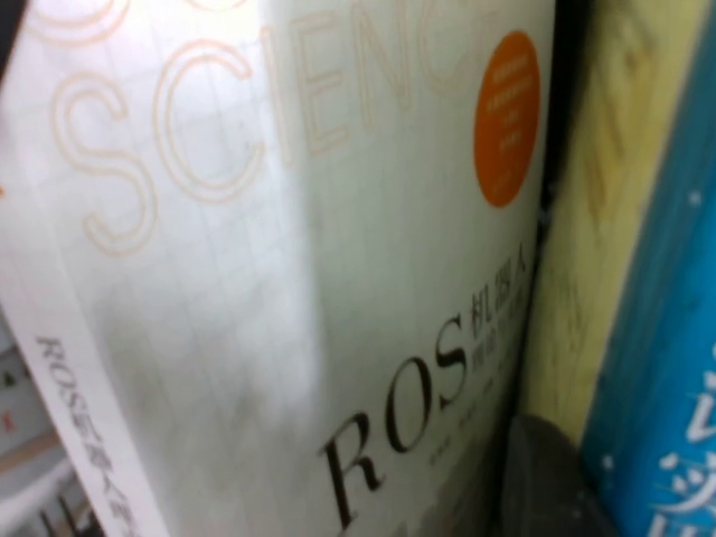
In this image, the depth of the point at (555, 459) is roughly 9.5 centimetres.
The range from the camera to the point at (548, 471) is 9.1 centimetres.
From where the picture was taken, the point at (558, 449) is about 9.8 centimetres away.
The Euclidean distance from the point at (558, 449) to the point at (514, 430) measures 1.1 centimetres.
